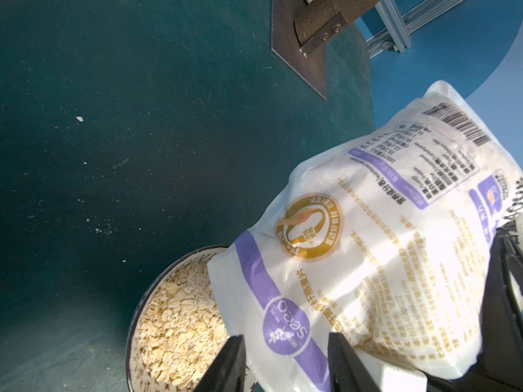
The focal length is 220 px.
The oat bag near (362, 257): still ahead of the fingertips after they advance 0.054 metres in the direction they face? no
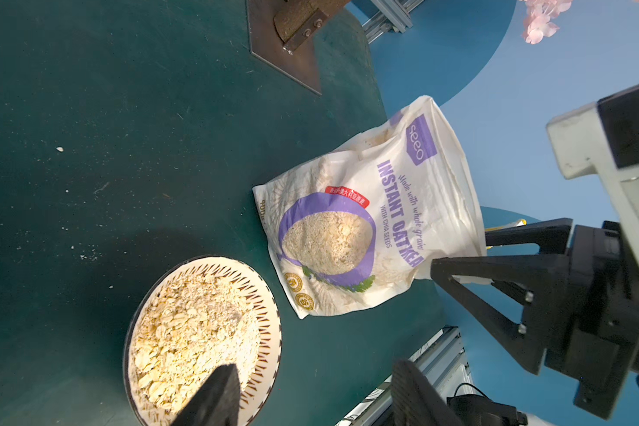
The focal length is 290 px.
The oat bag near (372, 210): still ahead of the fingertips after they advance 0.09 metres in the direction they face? yes
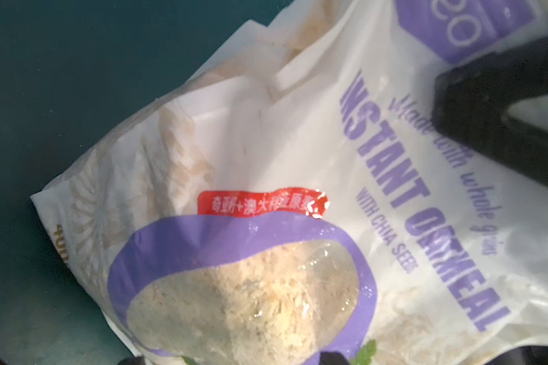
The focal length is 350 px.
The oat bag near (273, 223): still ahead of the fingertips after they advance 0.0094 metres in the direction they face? yes
